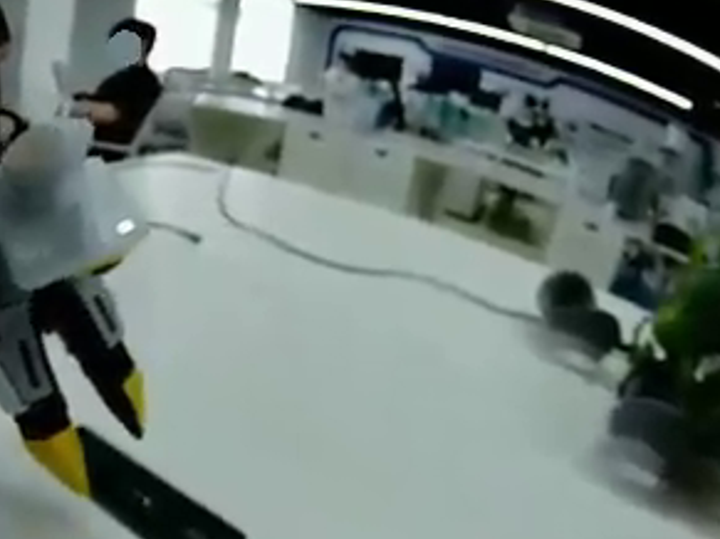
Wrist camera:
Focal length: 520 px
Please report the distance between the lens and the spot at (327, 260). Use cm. Roughly 78.8 centimetres from the viewpoint.
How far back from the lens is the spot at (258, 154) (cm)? It's 279.6 centimetres away.
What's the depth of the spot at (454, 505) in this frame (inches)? Its depth is about 14.6 inches.
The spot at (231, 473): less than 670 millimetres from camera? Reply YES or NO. YES
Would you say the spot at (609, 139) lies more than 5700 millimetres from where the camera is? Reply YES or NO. NO
